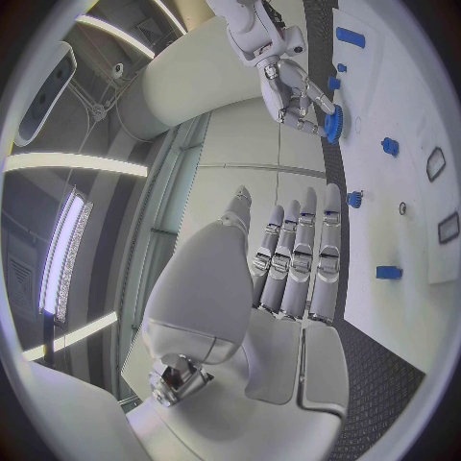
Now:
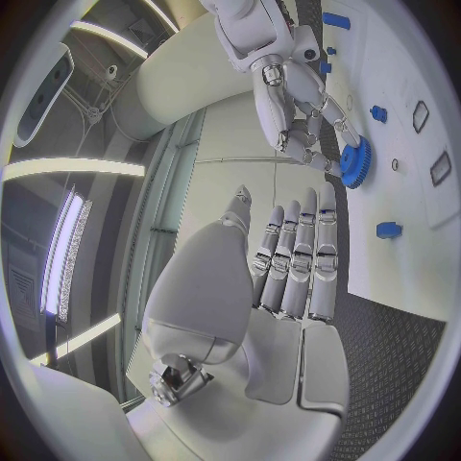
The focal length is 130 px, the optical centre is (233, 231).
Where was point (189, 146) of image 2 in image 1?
[193, 149]
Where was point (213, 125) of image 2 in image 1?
[217, 129]
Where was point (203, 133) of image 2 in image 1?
[206, 137]
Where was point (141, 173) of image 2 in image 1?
[144, 173]
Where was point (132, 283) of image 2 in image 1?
[130, 282]
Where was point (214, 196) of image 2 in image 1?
[216, 201]
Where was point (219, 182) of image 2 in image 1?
[221, 188]
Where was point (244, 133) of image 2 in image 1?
[247, 140]
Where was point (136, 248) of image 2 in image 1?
[136, 247]
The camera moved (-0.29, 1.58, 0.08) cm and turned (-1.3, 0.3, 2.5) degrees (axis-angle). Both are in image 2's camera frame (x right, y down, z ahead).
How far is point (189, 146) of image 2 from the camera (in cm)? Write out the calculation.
Same point in image 1: (193, 149)
Lens distortion: too large to triangulate
Depth ≈ 177.5 cm
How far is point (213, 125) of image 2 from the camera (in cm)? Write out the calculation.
Same point in image 1: (217, 129)
Lens distortion: too large to triangulate
Depth ≈ 120.3 cm
